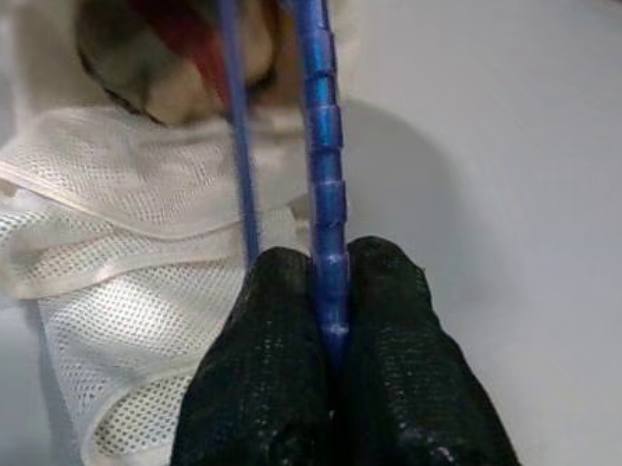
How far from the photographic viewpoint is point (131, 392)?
193 mm

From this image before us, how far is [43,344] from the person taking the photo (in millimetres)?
215

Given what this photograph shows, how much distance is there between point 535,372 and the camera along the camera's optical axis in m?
0.261

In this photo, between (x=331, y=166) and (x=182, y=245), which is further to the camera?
(x=182, y=245)

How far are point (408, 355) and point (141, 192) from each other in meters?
0.185

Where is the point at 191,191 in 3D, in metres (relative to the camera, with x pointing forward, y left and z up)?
(0.236, 0.052, 0.018)

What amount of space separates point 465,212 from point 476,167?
0.159 feet

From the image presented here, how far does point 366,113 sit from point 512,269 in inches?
5.81

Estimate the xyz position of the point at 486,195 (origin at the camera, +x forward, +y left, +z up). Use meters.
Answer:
(0.349, -0.107, 0.023)

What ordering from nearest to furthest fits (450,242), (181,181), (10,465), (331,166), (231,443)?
(231,443) → (331,166) → (10,465) → (181,181) → (450,242)

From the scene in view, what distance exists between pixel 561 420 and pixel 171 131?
0.206 metres

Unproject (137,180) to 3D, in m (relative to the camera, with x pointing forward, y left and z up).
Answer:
(0.230, 0.073, 0.022)

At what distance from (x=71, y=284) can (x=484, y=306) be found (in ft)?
0.633

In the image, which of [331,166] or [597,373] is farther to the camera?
[597,373]

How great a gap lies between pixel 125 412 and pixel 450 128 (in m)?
0.293

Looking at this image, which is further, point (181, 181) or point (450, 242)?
point (450, 242)

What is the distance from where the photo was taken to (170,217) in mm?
231

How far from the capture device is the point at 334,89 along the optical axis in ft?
0.290

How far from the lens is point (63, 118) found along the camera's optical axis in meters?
0.228

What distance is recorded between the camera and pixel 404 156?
36.1 centimetres

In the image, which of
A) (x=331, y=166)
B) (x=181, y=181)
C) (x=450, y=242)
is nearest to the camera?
(x=331, y=166)

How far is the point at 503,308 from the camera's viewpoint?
0.285m

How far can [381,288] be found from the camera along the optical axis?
0.079 m
